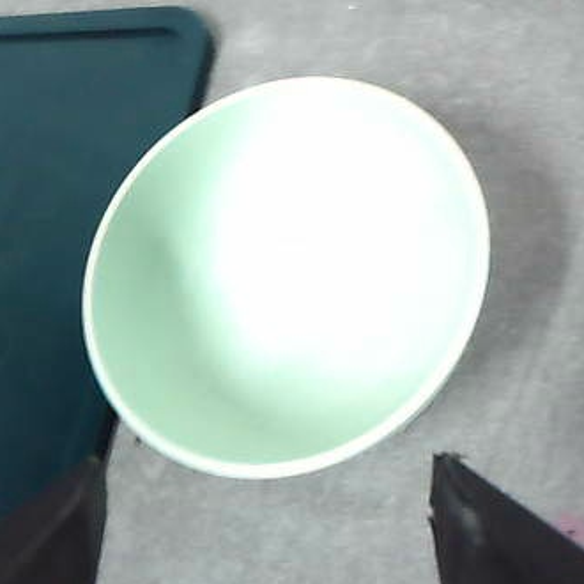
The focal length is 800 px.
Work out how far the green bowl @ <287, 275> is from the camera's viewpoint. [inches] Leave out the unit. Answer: 12.5
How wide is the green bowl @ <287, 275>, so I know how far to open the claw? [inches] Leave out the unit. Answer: 5.4
